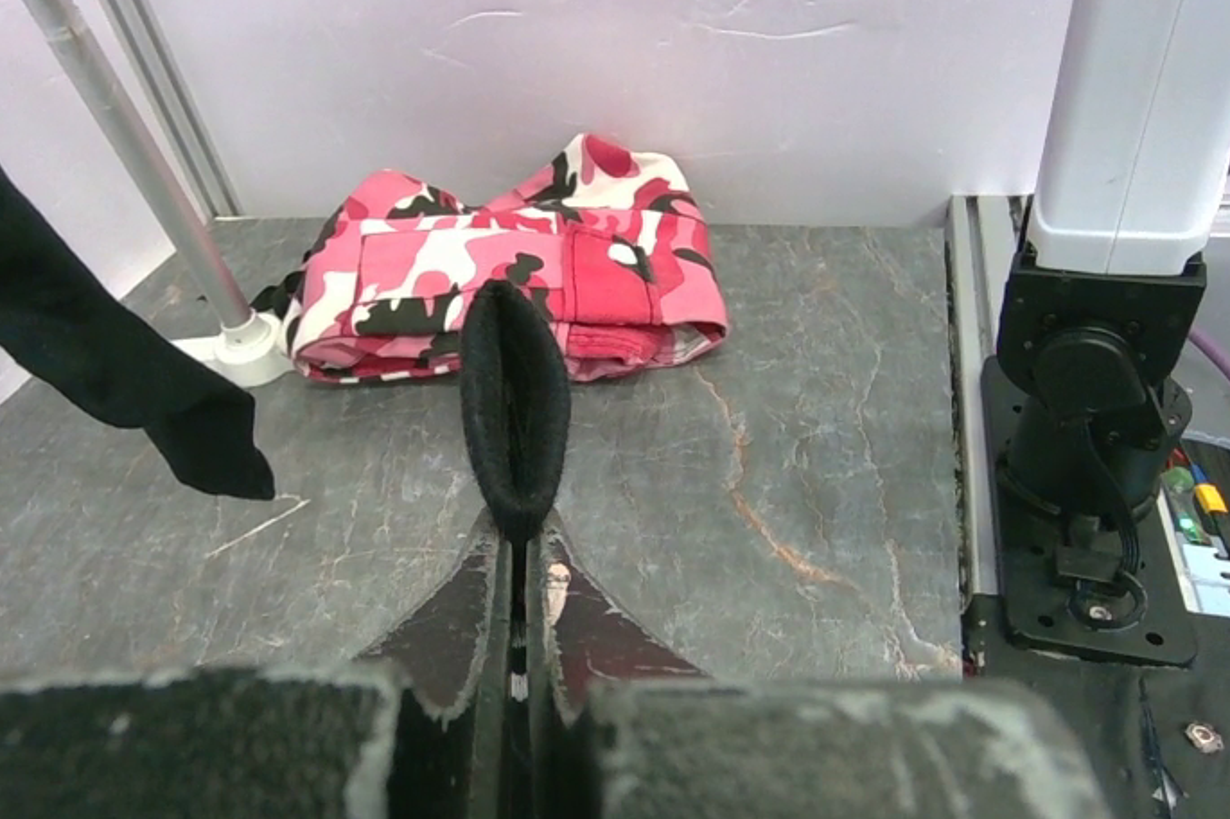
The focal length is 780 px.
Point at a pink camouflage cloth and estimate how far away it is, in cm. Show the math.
Position in the image: (591, 237)
Edge pixels: (285, 312), (706, 236)
Apparent size = sqrt((706 - 285)**2 + (312 - 236)**2) = 428 px
Real size ~ 31.8 cm
Distance = focal length * real size / apparent size = 780 * 31.8 / 428 = 58.0 cm
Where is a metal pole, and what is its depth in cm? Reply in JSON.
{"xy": [90, 70], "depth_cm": 43.2}
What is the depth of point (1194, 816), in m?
0.286
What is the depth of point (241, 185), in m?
0.837
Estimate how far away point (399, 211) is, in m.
0.627
